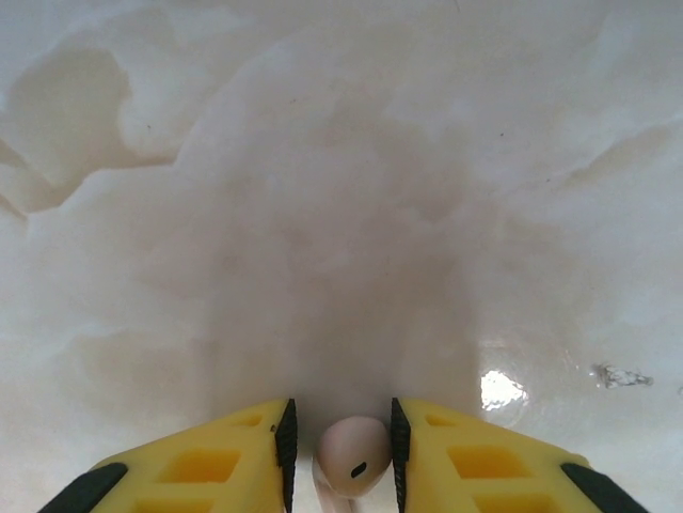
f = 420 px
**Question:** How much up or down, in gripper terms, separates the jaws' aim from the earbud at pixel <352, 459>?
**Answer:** down: 2 mm

